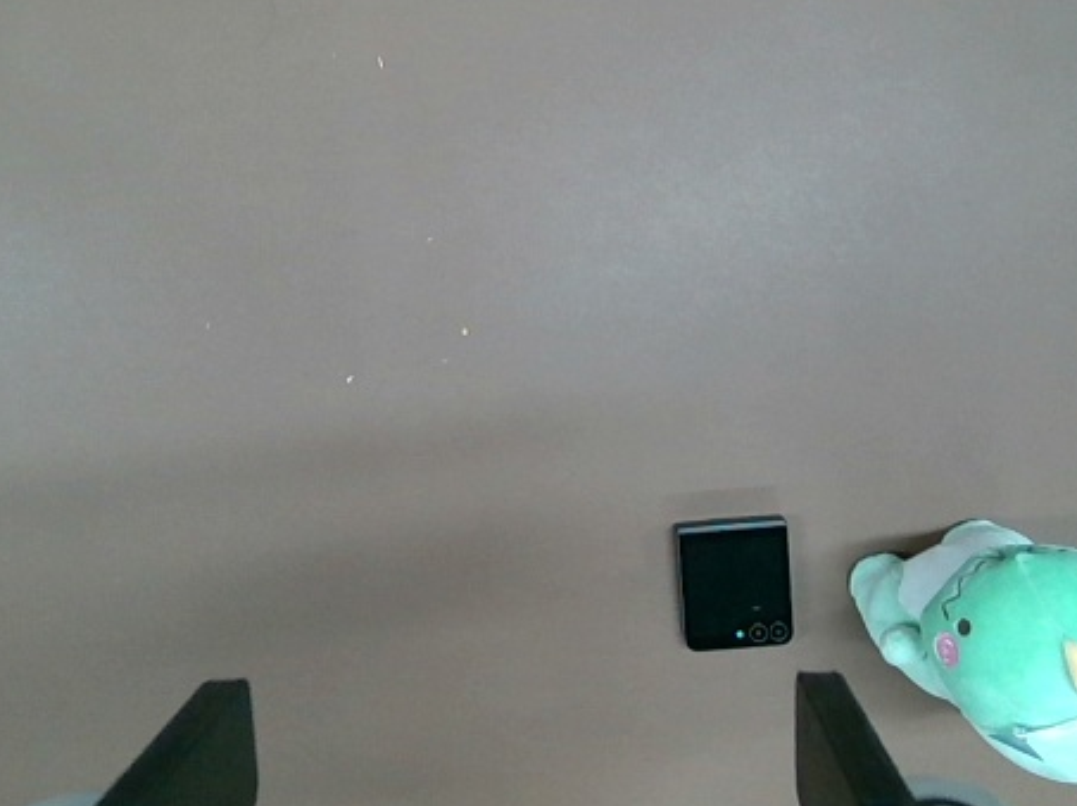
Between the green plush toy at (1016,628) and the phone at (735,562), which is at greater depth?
phone
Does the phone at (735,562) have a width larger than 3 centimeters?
Yes
